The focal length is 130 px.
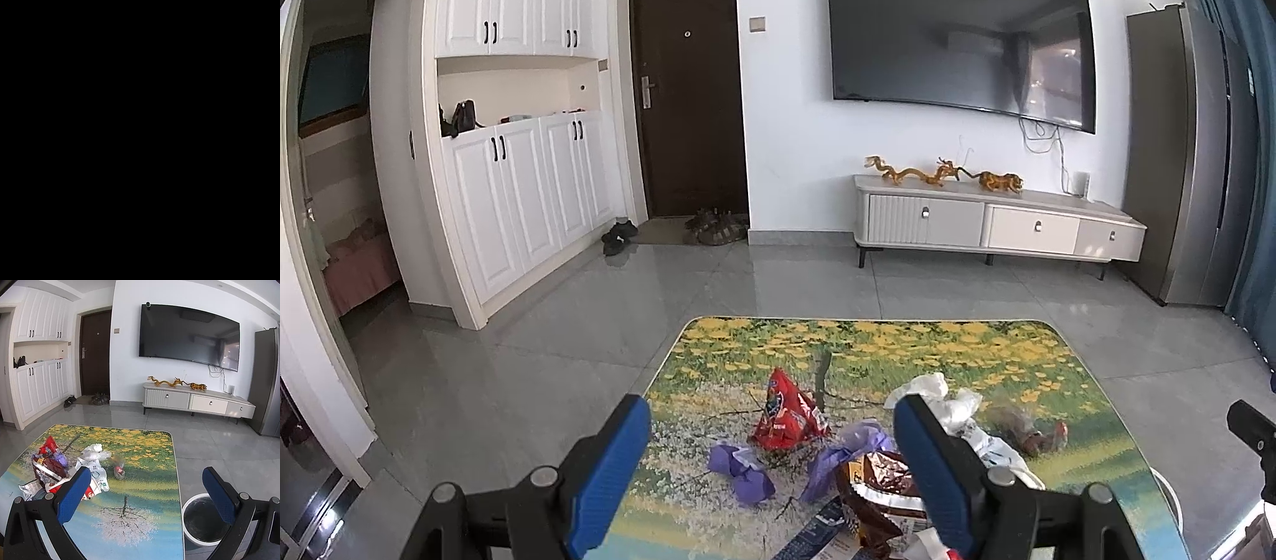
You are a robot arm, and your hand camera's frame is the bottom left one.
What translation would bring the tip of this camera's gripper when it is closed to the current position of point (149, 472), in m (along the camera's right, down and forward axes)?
(0.019, 0.098, 0.221)

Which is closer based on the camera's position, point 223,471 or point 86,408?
point 223,471

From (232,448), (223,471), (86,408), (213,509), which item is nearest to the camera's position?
(213,509)

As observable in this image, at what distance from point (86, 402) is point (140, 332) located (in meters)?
1.596

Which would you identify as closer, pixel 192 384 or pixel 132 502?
pixel 132 502

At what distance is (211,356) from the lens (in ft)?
5.261

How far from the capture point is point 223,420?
1.857m

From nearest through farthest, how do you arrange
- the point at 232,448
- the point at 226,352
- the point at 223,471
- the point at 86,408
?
1. the point at 223,471
2. the point at 232,448
3. the point at 226,352
4. the point at 86,408

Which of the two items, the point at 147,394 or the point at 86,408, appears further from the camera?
the point at 86,408

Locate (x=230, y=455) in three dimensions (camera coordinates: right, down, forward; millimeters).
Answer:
(910, 343, 1067)

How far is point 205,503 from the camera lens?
0.457m

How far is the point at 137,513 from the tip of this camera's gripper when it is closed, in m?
0.185

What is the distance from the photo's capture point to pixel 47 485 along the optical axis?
0.714 feet

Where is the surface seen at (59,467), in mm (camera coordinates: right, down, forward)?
(-216, 121, 285)

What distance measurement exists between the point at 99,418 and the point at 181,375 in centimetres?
134.1

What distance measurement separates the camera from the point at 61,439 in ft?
1.590

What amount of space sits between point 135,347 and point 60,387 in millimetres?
1672

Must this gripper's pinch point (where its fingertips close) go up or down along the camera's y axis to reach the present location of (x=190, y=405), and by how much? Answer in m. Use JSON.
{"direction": "up", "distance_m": 0.261}

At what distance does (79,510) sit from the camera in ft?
0.740

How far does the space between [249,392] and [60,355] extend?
12.570 ft

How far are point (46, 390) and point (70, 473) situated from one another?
228.4 centimetres

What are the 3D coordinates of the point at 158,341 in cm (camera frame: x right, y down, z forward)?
(25.6, -112.5, 165.0)

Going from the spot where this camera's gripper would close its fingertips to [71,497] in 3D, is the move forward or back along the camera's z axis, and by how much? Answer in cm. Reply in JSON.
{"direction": "back", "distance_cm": 5.8}

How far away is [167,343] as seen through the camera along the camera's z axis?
5.404ft

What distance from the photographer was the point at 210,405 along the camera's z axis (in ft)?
5.531

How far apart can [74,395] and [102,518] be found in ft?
9.688

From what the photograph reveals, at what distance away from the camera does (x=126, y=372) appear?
1968 millimetres
